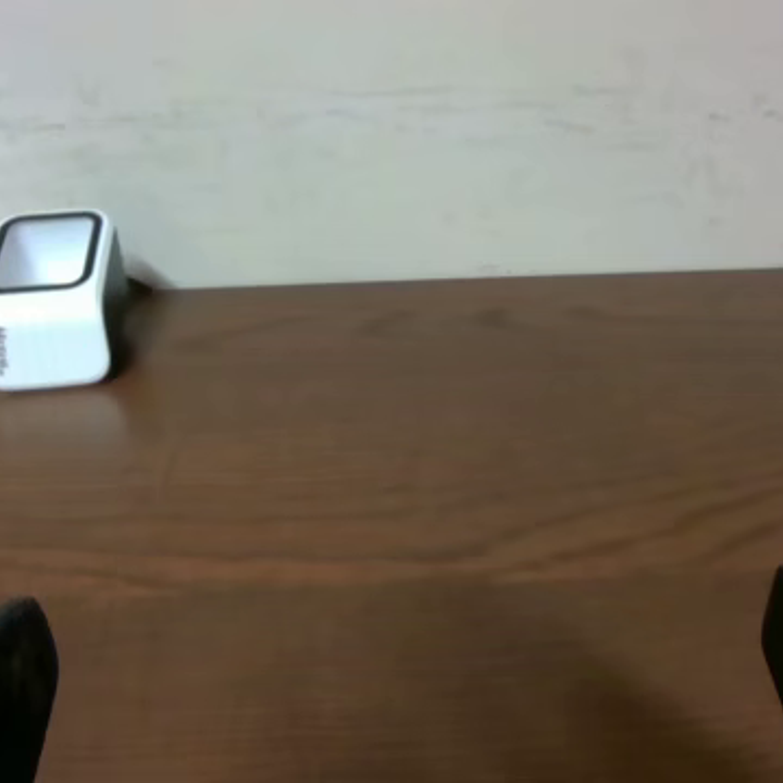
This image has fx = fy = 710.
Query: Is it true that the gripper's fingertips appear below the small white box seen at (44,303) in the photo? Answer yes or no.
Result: Yes.
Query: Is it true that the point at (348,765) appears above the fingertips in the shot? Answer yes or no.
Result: No.
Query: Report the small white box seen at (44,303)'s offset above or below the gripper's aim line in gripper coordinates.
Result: Move the gripper 0.07 metres down.
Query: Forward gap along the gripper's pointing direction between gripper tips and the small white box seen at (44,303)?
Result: 0.36 metres along the approach axis.
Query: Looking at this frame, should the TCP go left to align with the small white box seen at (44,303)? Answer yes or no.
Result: Yes.
